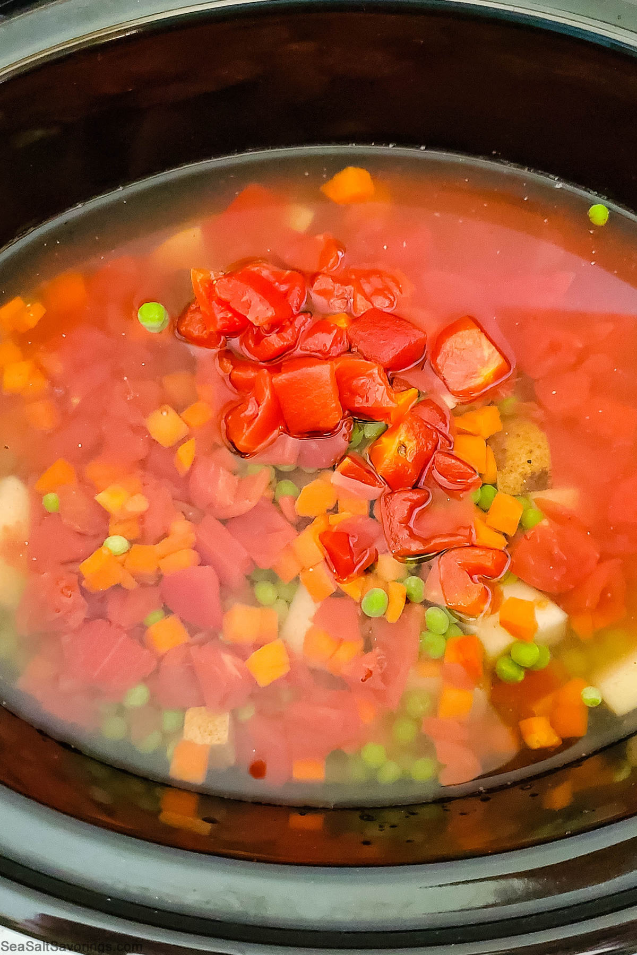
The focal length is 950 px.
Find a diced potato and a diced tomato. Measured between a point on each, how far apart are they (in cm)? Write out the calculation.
Diced potato: at (298, 619), depth ≈ 25.7 cm
Diced tomato: at (106, 656), depth ≈ 25.1 cm
Gap across the image ≈ 5.1 cm
Depth gap = 25.7 − 25.1 = 0.6 cm
Straight-line distance = √(gap across the image² + depth gap²) = √(5.1² + 0.6²) = 5.1 cm
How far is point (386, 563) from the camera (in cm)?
25.9
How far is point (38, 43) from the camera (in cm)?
23.1
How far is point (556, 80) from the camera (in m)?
0.254
